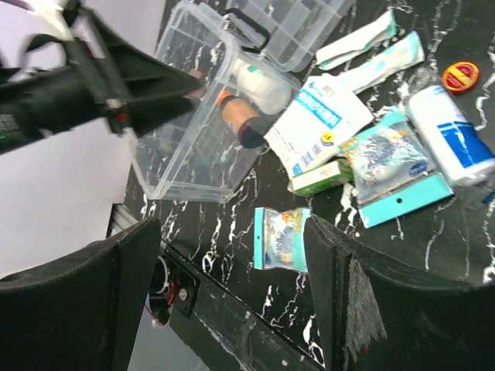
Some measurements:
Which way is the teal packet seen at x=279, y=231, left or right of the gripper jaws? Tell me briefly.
Right, judging by the image.
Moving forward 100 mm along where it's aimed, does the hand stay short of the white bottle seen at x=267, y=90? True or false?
True
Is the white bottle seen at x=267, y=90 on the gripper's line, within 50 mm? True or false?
False
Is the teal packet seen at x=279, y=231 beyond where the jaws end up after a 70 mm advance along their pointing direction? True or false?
True
